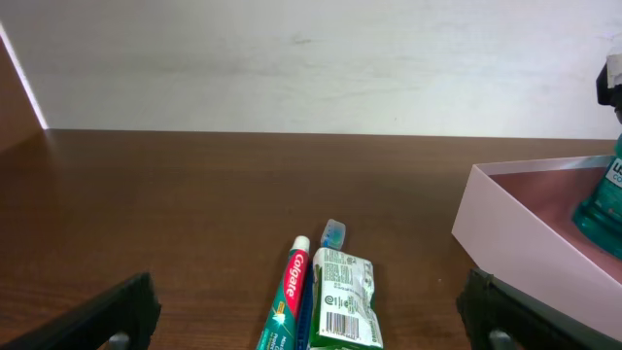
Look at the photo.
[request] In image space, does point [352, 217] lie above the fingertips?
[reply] Yes.
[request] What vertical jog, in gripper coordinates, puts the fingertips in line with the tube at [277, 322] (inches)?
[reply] The up/down move of the end effector in its own frame that lines it up with the tube at [277, 322] is 5.6 inches down.
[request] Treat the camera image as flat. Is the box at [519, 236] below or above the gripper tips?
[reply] The box at [519, 236] appears above the gripper tips in the camera image.
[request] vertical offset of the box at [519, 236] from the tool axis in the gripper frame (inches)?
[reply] The gripper's vertical error to the box at [519, 236], expressed in its own frame, is 3.4 inches down.
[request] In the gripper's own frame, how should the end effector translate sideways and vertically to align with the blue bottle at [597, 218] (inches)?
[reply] The sideways and vertical offset from the gripper's axis to the blue bottle at [597, 218] is 12.7 inches to the right and 4.9 inches down.
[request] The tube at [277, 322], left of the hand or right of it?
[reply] Left.
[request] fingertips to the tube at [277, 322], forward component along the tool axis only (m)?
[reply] That'd be 0.103 metres.
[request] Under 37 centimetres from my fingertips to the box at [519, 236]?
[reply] Yes.
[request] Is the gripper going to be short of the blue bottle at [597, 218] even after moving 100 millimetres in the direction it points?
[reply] Yes.
